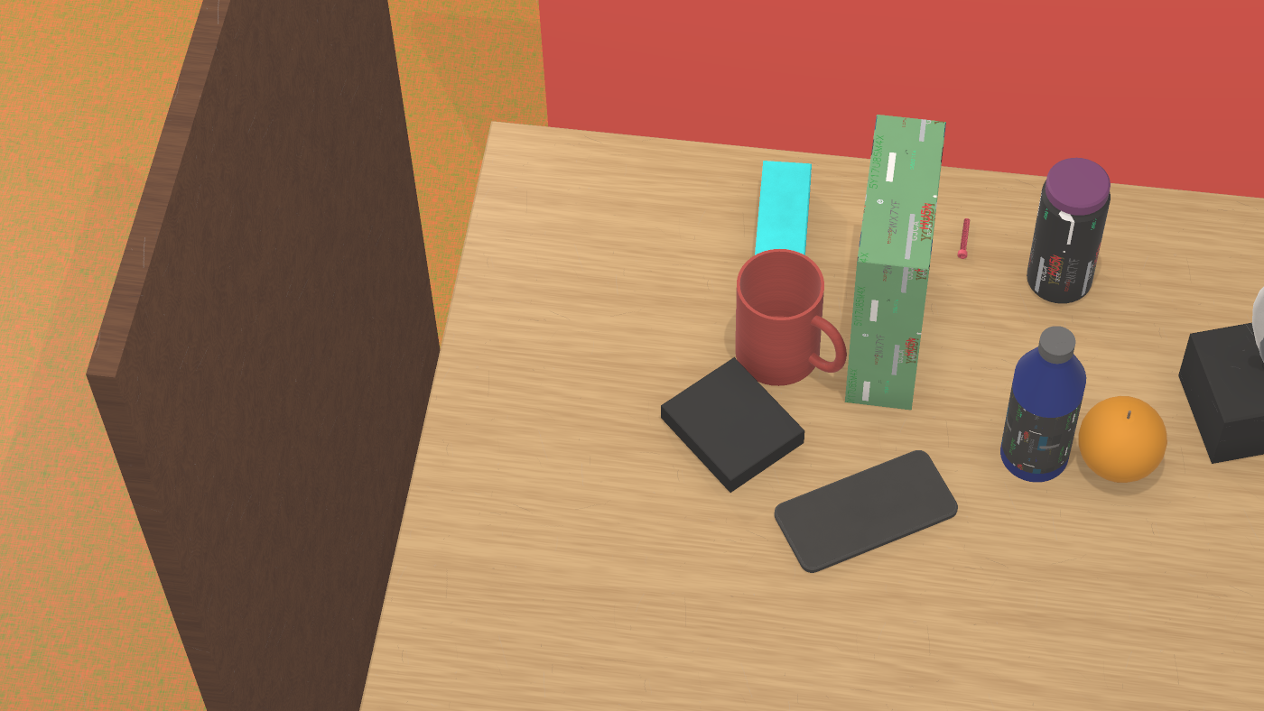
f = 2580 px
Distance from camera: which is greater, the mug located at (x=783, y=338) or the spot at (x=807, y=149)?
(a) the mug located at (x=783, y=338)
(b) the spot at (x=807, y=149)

(b) the spot at (x=807, y=149)

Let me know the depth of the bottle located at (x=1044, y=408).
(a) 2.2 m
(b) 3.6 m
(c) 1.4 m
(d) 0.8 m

(a) 2.2 m

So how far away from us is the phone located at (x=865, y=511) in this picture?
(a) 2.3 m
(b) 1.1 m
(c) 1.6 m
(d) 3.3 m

(a) 2.3 m

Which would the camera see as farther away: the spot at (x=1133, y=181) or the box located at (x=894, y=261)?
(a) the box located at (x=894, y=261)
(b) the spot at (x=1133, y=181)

(b) the spot at (x=1133, y=181)

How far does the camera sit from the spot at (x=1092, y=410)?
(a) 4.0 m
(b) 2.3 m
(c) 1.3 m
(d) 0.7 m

(b) 2.3 m

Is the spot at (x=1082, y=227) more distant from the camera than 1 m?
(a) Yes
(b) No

(a) Yes

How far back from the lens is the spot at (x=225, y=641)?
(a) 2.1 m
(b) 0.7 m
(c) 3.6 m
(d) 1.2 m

(a) 2.1 m

